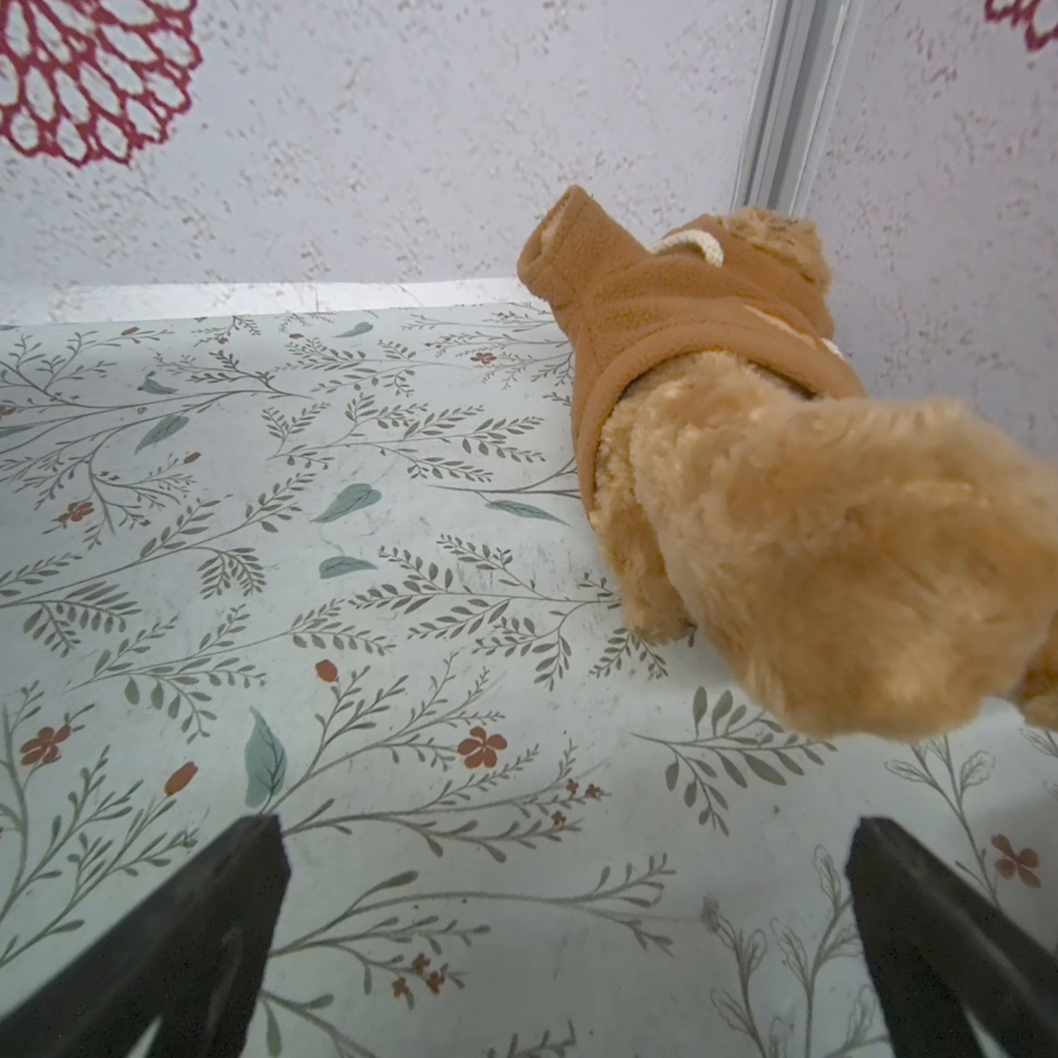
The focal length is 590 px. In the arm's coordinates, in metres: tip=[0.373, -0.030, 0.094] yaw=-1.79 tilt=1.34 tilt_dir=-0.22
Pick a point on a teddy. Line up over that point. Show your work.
Teddy: pixel (899, 570)
Spot straight below the gripper: (560, 1010)
Offset right in the image ≈ 0.053 m
Offset up in the image ≈ 0.030 m
Image right, in the arm's axes = (cos(yaw), sin(yaw)) = (cos(-1.79), sin(-1.79)) = (-0.217, -0.976)
Image up, in the arm's axes = (-sin(yaw), cos(yaw)) = (0.976, -0.217)
Move = offset right × image right + offset up × image up = 0.053 × (-0.217, -0.976) + 0.030 × (0.976, -0.217) = (0.018, -0.058) m
Goal = tip + move = (0.373, -0.030) + (0.018, -0.058) = (0.391, -0.088) m
Length of the move = √(0.018² + (-0.058)²) = 0.061 m
Lined up before the move (within 0.02 m)? 0.061 ≥ 0.02, so no
